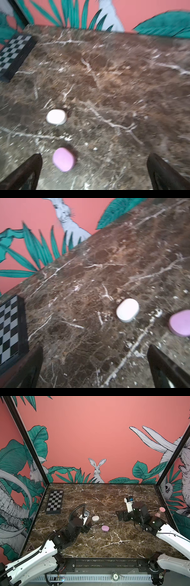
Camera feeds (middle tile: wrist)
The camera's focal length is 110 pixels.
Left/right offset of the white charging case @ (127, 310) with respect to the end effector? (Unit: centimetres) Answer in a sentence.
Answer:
Compared with the fingertips, the white charging case @ (127, 310) sits off to the side by 8.5 cm right.
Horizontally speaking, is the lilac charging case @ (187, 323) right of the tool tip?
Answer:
yes
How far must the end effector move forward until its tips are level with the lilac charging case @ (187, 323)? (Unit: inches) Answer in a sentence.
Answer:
Depth-wise, along the approach, the lilac charging case @ (187, 323) lies in front of the fingers by 3.9 in.
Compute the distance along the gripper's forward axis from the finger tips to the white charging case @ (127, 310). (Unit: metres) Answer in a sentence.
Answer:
To be level with the white charging case @ (127, 310), the gripper must still advance 0.151 m.
